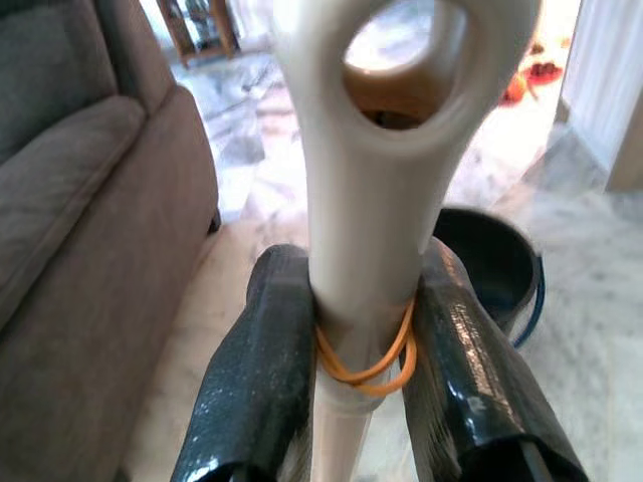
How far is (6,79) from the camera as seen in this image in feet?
2.726

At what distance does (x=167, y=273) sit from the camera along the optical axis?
35.25 inches

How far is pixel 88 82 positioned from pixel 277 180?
27.85 inches

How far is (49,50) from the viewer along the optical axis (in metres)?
0.821

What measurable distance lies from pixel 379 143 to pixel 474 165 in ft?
4.464

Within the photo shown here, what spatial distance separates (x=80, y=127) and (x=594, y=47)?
1304mm

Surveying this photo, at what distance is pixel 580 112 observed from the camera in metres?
1.233

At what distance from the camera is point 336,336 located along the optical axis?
7.8 cm

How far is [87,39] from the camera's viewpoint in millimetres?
833

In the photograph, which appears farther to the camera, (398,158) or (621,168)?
(621,168)

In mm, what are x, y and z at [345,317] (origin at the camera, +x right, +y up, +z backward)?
(4, -14, -74)

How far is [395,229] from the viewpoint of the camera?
0.063 m

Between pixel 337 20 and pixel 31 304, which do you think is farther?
pixel 31 304

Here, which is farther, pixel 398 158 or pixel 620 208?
pixel 620 208

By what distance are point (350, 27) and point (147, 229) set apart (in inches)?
34.06

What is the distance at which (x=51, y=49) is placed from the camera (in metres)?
0.821

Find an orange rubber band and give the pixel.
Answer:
[360, 377]

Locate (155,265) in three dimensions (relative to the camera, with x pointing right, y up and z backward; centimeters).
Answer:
(-35.9, -5.5, -85.8)
